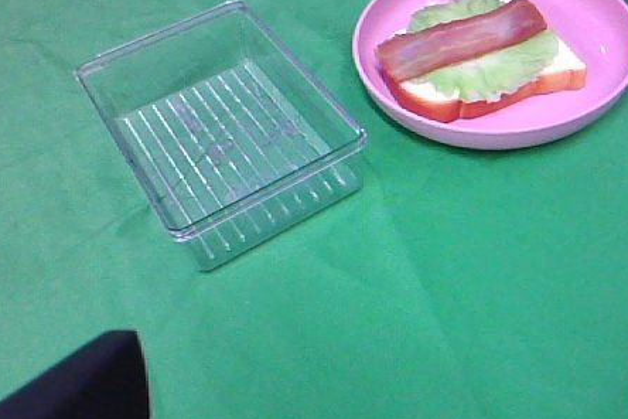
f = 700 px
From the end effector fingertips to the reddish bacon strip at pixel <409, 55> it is 41.3 centimetres.
